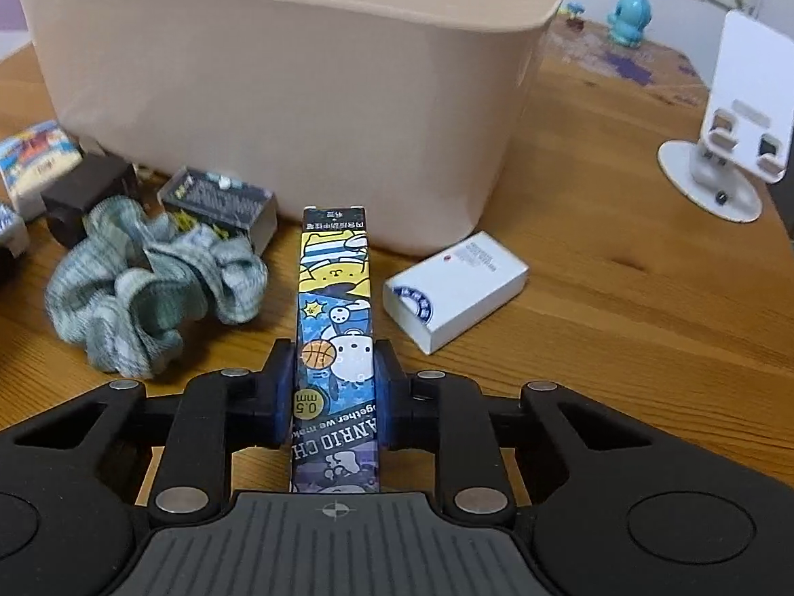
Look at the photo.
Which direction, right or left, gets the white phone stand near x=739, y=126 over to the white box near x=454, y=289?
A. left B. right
A.

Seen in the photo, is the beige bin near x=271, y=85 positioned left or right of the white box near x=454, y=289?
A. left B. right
A.

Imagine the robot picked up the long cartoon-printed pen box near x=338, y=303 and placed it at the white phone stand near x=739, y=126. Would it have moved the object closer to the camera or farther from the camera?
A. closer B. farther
B.

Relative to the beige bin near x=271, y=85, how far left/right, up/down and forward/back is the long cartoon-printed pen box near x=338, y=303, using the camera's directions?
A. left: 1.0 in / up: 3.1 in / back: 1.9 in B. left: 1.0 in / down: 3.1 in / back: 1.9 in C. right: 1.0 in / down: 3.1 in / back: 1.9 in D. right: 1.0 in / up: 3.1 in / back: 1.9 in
C.

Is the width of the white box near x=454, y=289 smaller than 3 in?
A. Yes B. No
A.

